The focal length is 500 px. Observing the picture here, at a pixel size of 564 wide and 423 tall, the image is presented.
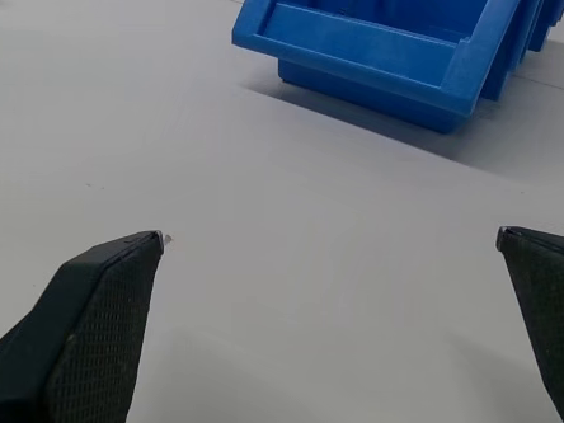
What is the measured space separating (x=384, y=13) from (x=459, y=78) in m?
0.160

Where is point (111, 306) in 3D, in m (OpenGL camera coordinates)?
(-0.025, -0.014, -0.075)

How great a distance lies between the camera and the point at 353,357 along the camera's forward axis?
139mm

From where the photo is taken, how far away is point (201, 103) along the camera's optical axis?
10.30 inches

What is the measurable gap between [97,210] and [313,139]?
0.342 ft

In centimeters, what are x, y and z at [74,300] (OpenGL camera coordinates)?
(-2.9, -1.2, -6.9)

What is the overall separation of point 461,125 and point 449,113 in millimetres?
12

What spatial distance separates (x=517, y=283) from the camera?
98 millimetres

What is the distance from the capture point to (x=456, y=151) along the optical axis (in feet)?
0.764

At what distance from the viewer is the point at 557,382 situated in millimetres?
83

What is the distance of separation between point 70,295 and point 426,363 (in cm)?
10.1

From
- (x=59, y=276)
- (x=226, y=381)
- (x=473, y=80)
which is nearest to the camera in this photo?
(x=59, y=276)

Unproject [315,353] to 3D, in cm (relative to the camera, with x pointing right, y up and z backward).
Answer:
(0.9, -3.9, -13.8)

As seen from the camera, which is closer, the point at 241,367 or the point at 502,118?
the point at 241,367

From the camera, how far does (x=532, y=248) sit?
9.0 centimetres

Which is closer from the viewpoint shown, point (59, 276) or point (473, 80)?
point (59, 276)

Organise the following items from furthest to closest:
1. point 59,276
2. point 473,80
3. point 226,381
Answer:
point 473,80, point 226,381, point 59,276

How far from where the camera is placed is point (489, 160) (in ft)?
0.749

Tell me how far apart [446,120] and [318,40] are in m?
0.071

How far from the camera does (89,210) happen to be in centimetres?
18.6

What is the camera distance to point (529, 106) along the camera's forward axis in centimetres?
27.1

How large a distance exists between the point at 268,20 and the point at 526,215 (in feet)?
0.478

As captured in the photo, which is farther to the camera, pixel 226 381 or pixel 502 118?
pixel 502 118
